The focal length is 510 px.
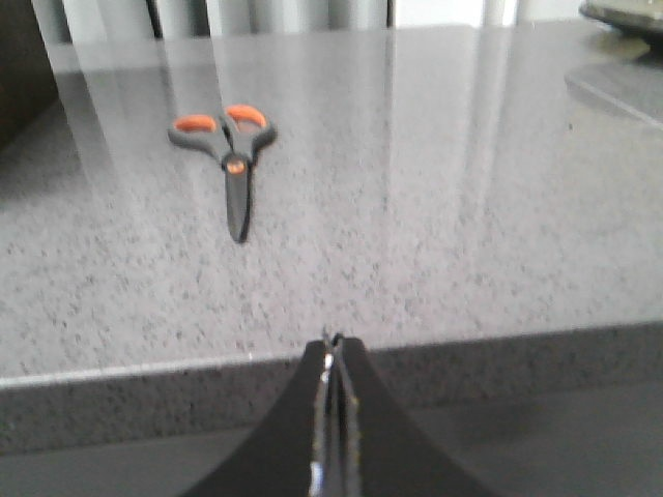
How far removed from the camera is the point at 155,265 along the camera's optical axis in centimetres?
25.9

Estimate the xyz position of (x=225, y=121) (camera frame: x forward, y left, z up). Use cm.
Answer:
(41.5, 9.0, 9.5)

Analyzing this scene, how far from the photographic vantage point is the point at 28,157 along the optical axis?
37.9 cm

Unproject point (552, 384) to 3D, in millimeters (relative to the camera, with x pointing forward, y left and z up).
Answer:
(229, -97, -66)

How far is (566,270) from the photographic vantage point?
24.8 cm

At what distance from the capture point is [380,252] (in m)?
0.264

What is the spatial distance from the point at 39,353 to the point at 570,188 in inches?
11.79

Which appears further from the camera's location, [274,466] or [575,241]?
[575,241]

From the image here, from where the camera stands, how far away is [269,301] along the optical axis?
0.232 meters

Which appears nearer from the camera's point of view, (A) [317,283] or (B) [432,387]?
(B) [432,387]

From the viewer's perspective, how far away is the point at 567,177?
0.333 metres

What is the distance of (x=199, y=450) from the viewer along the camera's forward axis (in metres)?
0.220

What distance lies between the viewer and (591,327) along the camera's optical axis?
0.216m

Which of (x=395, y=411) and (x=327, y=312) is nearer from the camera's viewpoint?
(x=395, y=411)

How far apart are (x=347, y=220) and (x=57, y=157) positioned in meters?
0.234

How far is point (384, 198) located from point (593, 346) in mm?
143

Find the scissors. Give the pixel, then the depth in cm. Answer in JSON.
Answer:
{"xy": [230, 155], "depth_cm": 35.6}

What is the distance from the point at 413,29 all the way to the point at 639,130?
17.25 inches
